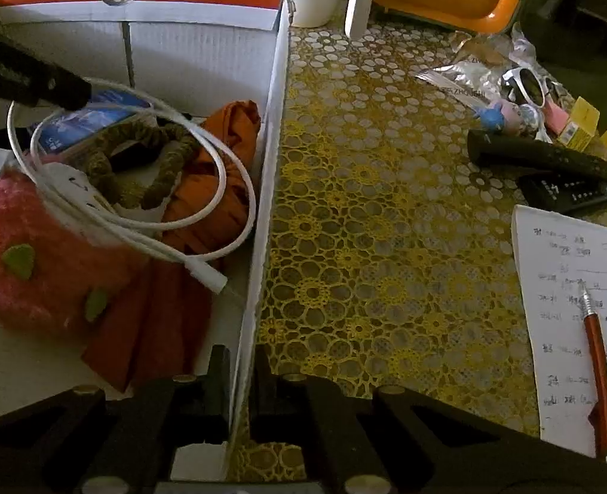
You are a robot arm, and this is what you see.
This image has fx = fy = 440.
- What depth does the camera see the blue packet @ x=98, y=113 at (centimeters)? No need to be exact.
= 25
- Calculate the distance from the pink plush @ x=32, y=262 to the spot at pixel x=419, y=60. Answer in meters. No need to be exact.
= 0.40
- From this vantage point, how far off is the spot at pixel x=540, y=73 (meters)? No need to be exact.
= 0.41
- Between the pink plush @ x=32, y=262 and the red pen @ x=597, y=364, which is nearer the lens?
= pink plush
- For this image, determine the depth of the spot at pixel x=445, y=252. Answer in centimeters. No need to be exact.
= 29
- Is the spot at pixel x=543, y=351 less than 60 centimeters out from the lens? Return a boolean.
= true
